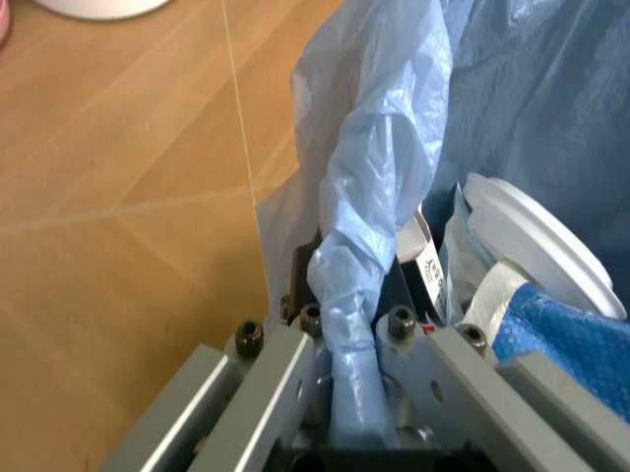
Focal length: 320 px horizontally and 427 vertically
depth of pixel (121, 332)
39.1cm
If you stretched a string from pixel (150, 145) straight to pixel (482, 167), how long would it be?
46.7cm
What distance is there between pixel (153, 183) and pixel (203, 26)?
28.5cm
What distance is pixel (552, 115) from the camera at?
19.2cm
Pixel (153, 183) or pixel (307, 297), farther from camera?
Pixel (153, 183)
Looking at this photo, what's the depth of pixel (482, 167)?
20.8cm
